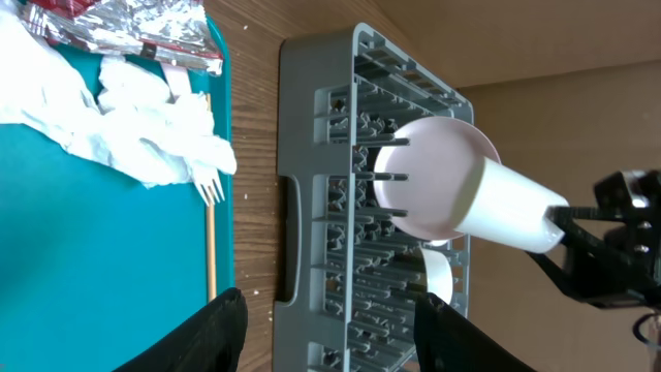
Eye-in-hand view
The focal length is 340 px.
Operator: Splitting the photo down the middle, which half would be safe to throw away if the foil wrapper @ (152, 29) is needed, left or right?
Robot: right
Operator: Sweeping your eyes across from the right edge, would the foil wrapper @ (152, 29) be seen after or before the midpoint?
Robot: after
